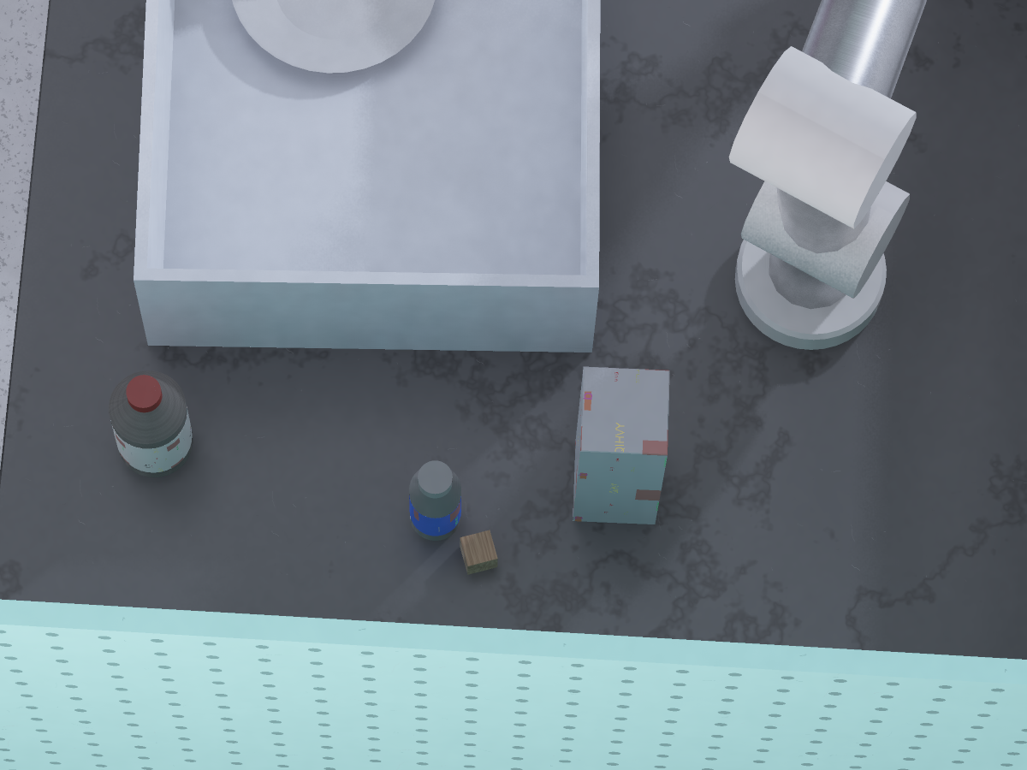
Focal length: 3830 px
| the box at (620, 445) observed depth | 3.21 metres |
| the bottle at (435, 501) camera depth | 3.31 metres |
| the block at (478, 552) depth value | 3.37 metres |
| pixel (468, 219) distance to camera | 3.49 metres |
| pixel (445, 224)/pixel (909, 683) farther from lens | Pixel (445, 224) |
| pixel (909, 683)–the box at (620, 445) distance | 0.36 metres |
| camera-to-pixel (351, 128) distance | 3.52 metres |
